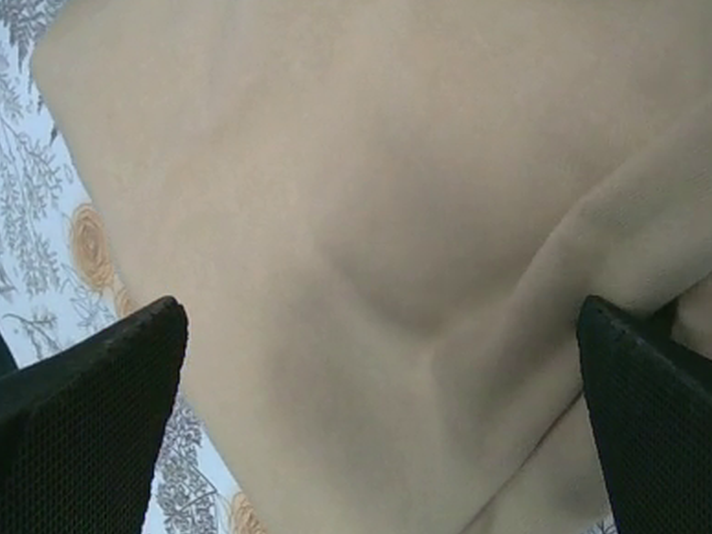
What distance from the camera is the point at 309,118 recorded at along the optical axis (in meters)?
0.180

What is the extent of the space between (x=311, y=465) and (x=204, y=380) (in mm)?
42

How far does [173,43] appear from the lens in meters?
0.218

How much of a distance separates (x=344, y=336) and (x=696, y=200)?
0.093m

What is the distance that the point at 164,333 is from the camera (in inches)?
5.45

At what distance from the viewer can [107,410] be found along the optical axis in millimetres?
112

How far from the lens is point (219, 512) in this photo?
0.945 ft

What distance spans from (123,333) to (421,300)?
7.0 centimetres

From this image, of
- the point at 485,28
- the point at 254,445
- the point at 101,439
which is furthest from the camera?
the point at 254,445

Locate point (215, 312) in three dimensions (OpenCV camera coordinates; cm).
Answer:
(-4.0, 1.3, 20.7)

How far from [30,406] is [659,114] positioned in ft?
0.359

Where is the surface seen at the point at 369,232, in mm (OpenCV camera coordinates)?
(3, -9, 172)

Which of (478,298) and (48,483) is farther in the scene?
(478,298)

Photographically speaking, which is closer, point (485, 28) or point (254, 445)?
point (485, 28)

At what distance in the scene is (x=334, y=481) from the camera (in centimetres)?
19.0

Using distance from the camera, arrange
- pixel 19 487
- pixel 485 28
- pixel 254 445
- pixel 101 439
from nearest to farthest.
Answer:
pixel 19 487 → pixel 101 439 → pixel 485 28 → pixel 254 445

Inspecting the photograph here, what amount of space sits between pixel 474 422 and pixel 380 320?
0.110ft

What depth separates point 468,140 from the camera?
154mm

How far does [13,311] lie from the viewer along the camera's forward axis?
1.283ft

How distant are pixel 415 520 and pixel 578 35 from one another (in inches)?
4.56

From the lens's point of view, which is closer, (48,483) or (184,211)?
(48,483)

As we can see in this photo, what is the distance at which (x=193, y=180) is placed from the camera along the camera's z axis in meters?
0.209

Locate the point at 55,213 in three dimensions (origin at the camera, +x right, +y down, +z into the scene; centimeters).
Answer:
(-14.1, -2.5, 34.3)
